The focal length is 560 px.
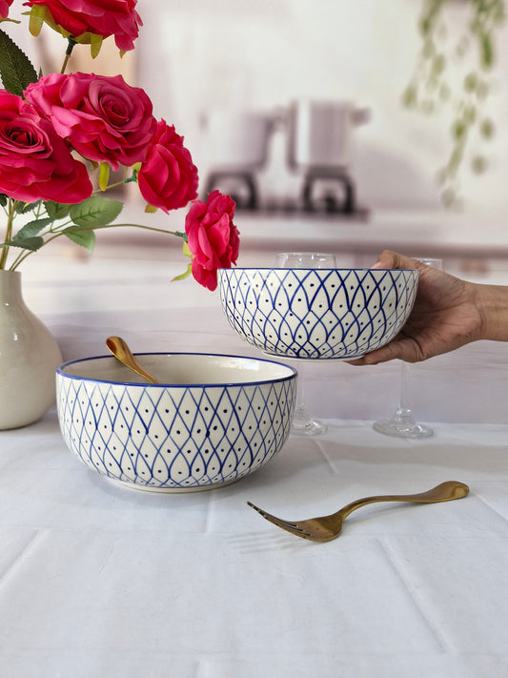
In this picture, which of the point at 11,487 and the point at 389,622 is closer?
the point at 389,622

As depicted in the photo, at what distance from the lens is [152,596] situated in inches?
15.2

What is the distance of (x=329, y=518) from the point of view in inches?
20.1

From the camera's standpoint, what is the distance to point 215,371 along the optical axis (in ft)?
2.34

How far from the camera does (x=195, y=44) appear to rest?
36.9 inches

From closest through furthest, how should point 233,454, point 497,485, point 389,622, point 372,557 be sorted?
point 389,622
point 372,557
point 233,454
point 497,485

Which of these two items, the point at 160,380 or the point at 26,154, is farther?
the point at 160,380

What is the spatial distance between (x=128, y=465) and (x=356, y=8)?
2.68 feet

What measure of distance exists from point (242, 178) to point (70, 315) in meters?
0.38

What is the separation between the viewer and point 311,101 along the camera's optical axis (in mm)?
935

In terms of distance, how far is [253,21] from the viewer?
93 centimetres

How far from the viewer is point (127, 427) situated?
516 mm

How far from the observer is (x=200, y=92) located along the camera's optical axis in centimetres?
94

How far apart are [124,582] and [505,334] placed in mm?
661

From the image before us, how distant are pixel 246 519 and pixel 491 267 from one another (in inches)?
26.0

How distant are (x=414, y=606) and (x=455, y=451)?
0.44 m

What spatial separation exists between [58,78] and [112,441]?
1.21ft

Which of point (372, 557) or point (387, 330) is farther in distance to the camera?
point (387, 330)

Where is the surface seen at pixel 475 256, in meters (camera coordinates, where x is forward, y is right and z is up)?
(0.95, 0.37, 0.14)

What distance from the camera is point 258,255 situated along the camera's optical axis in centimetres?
96

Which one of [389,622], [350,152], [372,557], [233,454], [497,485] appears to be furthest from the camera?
[350,152]

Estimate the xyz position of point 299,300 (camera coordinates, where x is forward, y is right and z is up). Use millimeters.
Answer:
(533, 43, 36)

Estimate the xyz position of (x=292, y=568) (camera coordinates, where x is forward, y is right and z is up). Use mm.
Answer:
(428, 29, -175)
